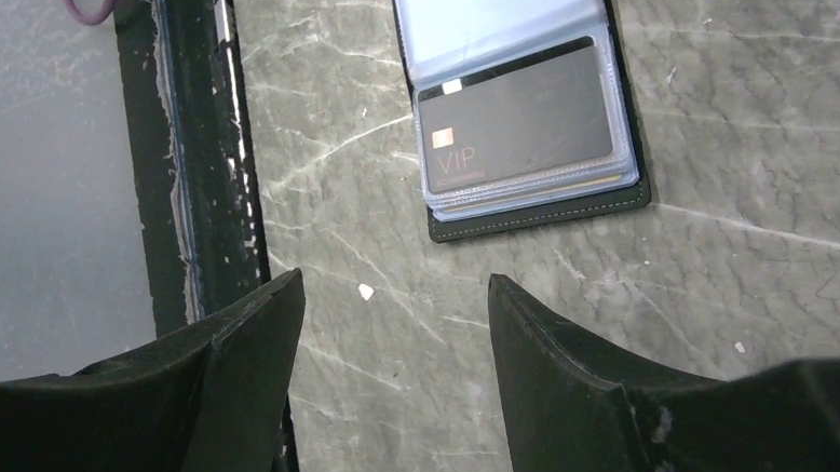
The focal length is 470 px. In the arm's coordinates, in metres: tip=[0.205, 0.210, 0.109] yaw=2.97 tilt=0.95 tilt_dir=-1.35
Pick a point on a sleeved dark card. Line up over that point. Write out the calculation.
Sleeved dark card: pixel (523, 115)
Going straight down, the gripper lands at: (492, 259)
Offset right in the picture ≈ 0.019 m
Offset up in the picture ≈ 0.067 m
Picture right, in the arm's axes = (cos(yaw), sin(yaw)) = (cos(2.97), sin(2.97)) = (-0.985, 0.171)
Picture up, in the arm's axes = (-sin(yaw), cos(yaw)) = (-0.171, -0.985)
Move = offset right * picture right + offset up * picture up = 0.019 * (-0.985, 0.171) + 0.067 * (-0.171, -0.985) = (-0.030, -0.063) m
New position = tip + move = (0.205, 0.210) + (-0.030, -0.063) = (0.175, 0.147) m
Distance to move = sqrt((-0.030)^2 + (-0.063)^2) = 0.070 m
Lined up before moving (within 0.02 m)? 0.070 >= 0.02, so no
